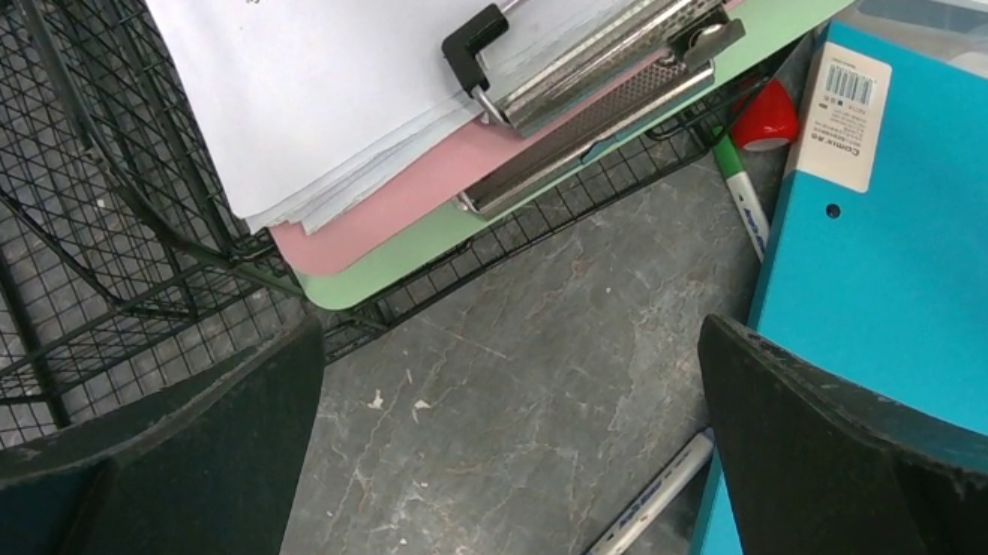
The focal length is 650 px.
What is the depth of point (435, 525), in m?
0.348
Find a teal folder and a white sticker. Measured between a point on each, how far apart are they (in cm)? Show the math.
Teal folder: pixel (952, 281), depth ≈ 34.5 cm
White sticker: pixel (834, 153), depth ≈ 35.1 cm
Offset in the image plane ≈ 9.2 cm
Depth offset = 35.1 - 34.5 = 0.6 cm
Distance = sqrt(offset in the image plane^2 + depth offset^2) = sqrt(9.2^2 + 0.6^2) = 9.2 cm
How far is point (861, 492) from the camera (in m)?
0.081
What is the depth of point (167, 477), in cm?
8.2
